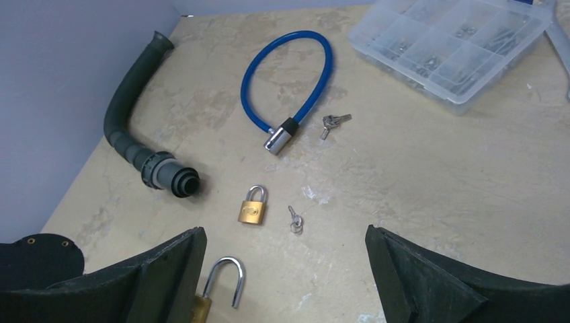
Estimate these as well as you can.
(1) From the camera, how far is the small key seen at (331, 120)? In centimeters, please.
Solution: I'd estimate 42.4 centimeters.
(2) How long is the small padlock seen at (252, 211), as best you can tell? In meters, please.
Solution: It measures roughly 0.060 meters.
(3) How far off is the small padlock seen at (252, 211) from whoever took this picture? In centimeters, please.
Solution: Roughly 41.5 centimeters.
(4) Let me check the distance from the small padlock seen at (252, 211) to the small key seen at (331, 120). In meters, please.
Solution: Close to 0.173 meters.
